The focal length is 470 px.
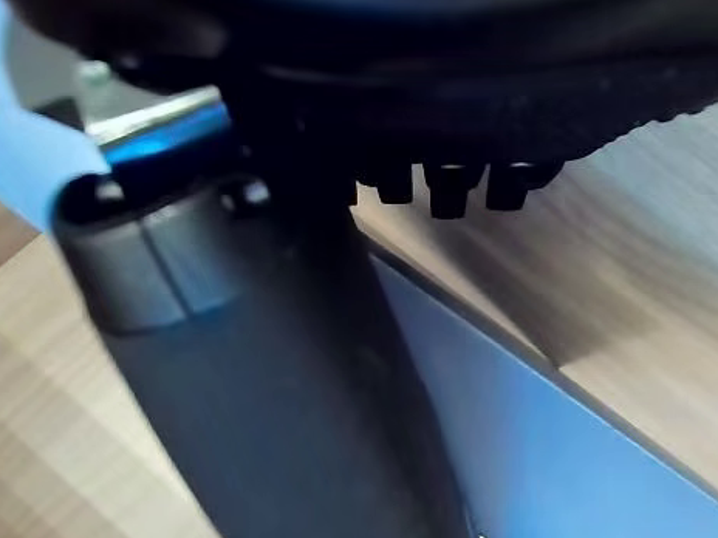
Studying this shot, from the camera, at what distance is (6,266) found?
33.6 cm

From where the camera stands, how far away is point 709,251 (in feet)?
0.447

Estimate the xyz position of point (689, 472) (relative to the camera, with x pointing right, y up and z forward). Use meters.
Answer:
(0.080, -0.049, 0.105)

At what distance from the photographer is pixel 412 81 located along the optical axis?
0.172ft

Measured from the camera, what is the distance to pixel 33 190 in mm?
107

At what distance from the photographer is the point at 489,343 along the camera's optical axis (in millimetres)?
99

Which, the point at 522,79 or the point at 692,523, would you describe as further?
the point at 692,523

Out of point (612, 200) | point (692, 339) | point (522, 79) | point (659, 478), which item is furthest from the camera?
point (692, 339)

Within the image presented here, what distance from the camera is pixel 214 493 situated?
0.249ft

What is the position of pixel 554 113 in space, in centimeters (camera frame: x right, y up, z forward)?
(2.6, 2.0, 5.9)

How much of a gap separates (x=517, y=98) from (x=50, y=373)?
1.180 feet

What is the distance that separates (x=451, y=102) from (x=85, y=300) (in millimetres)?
54

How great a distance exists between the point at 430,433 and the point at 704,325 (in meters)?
0.139

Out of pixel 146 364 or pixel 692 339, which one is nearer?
pixel 146 364

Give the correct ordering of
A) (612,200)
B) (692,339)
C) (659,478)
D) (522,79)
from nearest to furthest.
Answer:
(522,79) → (659,478) → (612,200) → (692,339)

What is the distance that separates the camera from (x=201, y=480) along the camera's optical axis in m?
0.075

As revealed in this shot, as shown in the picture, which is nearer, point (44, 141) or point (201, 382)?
point (201, 382)

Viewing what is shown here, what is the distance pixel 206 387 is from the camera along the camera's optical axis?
6.6cm

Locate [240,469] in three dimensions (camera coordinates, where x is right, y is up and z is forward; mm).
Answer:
(-18, -30, 73)

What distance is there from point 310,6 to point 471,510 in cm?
10.9

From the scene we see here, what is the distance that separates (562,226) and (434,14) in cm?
14.1

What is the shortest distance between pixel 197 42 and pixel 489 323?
0.079 metres

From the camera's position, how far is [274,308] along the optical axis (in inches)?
2.47
